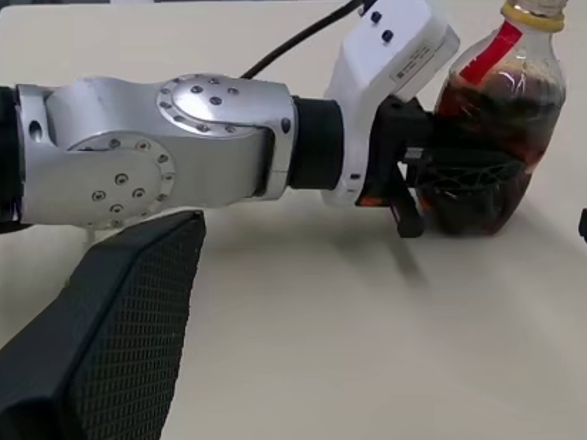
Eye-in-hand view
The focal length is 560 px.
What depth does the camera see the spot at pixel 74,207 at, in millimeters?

240 mm

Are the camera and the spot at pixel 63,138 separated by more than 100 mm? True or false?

true

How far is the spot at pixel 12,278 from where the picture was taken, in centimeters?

27.8 cm

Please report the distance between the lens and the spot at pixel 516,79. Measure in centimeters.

26.9 cm

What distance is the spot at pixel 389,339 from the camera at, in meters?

0.268 m

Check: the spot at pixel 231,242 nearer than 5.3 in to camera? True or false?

false

